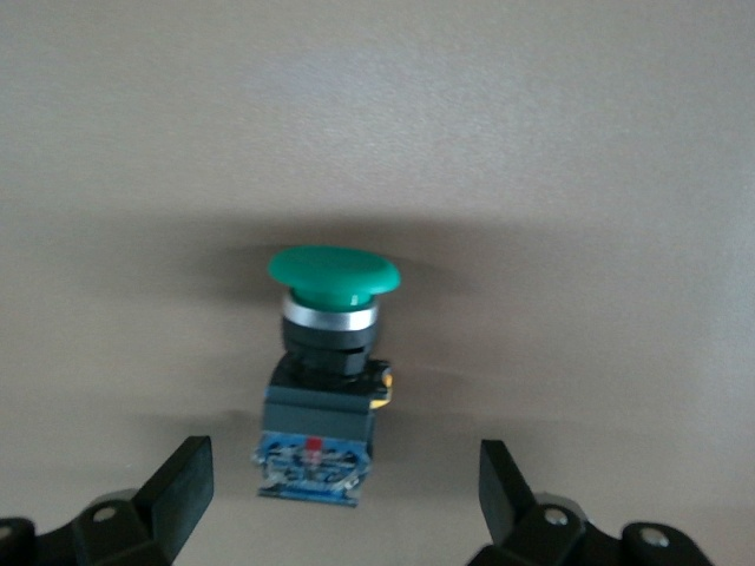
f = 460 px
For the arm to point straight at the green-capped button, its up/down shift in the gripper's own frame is 6.5 centimetres up.
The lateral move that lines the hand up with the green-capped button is 0.4 centimetres to the left.
